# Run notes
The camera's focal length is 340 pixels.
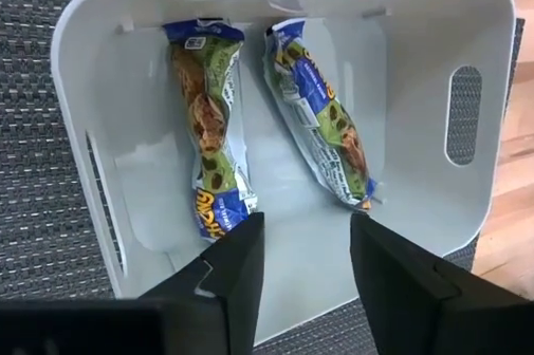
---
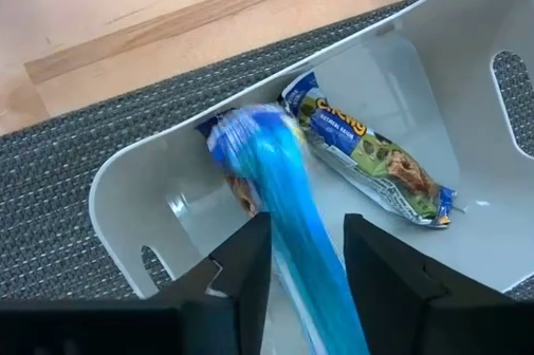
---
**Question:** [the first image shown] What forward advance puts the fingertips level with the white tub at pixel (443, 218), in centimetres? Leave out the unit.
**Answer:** 8.8

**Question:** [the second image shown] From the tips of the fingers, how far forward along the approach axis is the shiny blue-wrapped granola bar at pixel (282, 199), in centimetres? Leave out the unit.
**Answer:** 2.5

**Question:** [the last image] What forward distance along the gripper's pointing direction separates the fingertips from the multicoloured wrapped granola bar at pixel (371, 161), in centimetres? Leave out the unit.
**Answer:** 8.6

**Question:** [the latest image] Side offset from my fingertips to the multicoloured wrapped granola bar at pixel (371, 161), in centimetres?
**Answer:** 4.3 to the right

